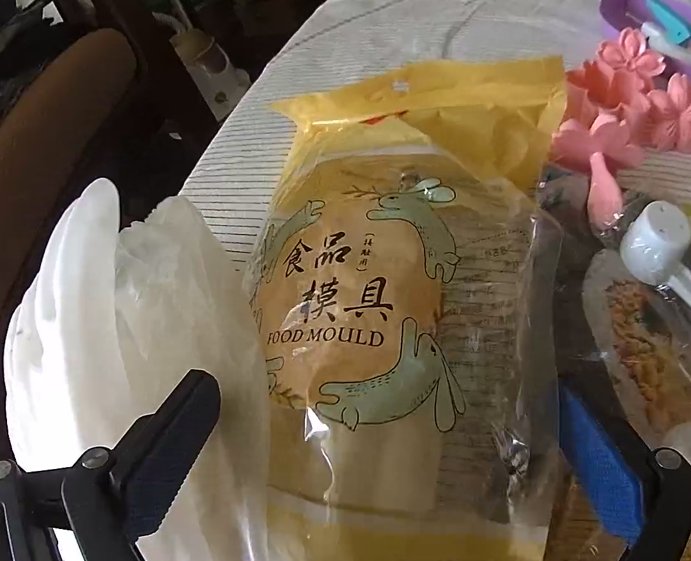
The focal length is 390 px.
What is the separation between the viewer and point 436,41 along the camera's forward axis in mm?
225

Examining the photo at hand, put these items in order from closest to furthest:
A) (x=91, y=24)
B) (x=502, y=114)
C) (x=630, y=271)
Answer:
1. (x=630, y=271)
2. (x=502, y=114)
3. (x=91, y=24)

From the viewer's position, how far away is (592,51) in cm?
18.5

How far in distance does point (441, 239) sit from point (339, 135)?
0.070 m

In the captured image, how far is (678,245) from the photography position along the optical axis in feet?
0.326

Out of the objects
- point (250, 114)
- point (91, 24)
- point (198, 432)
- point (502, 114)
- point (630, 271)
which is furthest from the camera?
point (91, 24)

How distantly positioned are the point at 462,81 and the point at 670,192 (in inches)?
4.17

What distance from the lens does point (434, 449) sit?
0.086m

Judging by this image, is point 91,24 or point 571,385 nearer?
point 571,385

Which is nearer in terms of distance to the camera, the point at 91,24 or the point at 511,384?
the point at 511,384

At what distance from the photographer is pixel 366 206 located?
11.8cm

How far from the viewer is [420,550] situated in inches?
2.92

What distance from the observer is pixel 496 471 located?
8.5 centimetres

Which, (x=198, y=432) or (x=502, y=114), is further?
(x=502, y=114)

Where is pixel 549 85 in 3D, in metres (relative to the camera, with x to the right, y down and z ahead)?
(0.082, -0.080, 0.132)

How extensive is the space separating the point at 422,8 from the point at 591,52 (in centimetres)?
13.7

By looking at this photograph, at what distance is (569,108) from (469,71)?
0.156ft

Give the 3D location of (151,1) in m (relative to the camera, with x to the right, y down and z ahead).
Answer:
(-0.621, -0.831, 0.875)

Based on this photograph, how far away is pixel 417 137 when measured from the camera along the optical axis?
0.139 metres

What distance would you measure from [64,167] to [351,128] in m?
0.577

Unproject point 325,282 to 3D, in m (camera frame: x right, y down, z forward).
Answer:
(-0.006, 0.000, 0.106)

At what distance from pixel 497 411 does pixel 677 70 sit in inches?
8.68

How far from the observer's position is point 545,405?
0.094 meters
